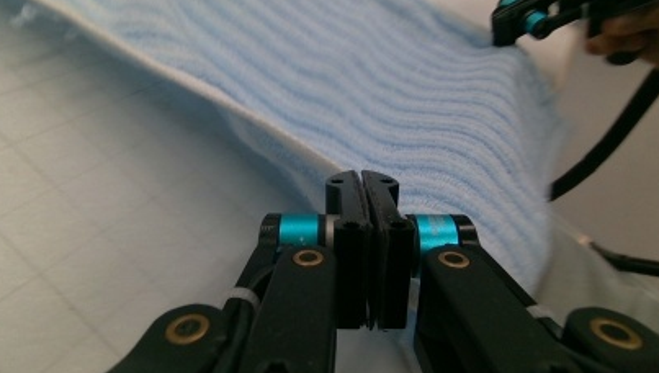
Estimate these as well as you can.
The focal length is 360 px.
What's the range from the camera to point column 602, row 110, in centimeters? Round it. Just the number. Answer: 102
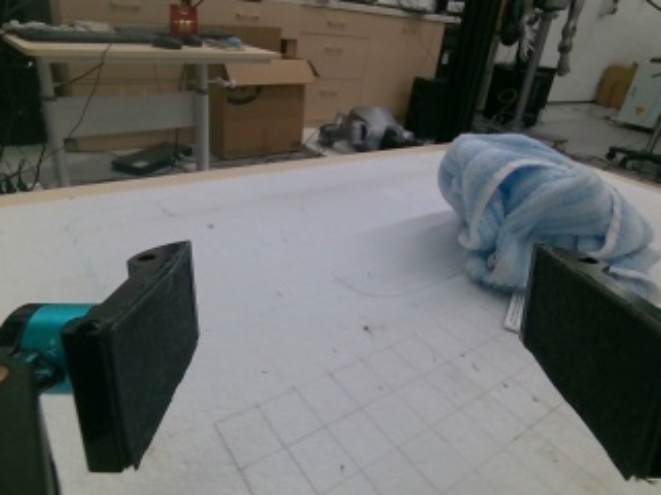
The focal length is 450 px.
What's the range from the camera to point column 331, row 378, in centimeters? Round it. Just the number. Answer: 22
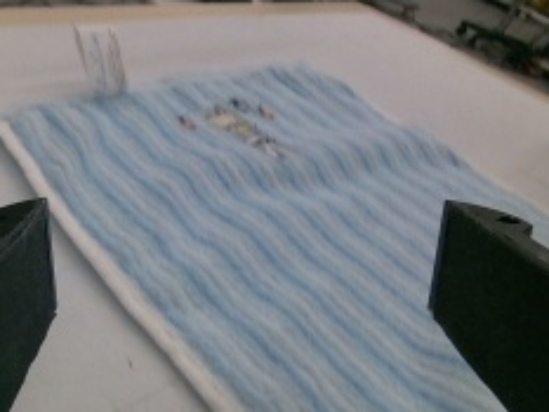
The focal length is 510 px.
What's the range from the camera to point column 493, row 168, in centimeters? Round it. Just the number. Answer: 38
